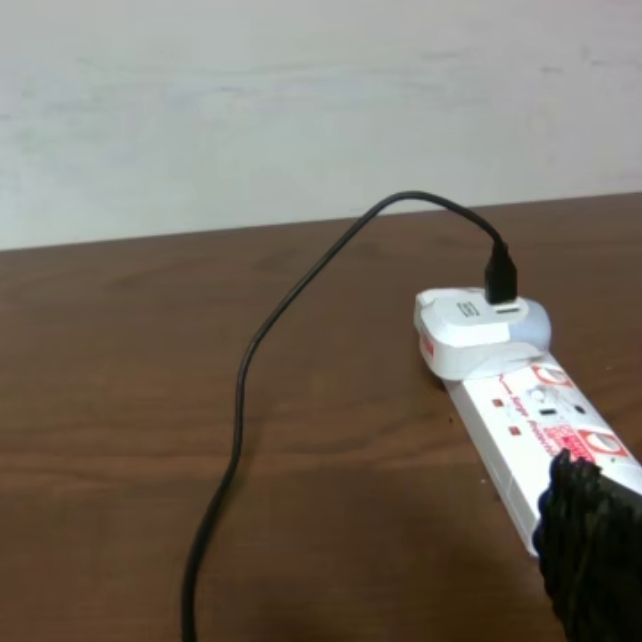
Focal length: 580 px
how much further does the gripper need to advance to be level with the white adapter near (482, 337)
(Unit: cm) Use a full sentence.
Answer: Projected onto the approach axis, the distance from the fingertips to the white adapter near (482, 337) comes to 22.3 cm.
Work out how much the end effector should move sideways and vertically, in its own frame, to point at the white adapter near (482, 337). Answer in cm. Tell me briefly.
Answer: Shift 13.4 cm to the right and 7.5 cm down.
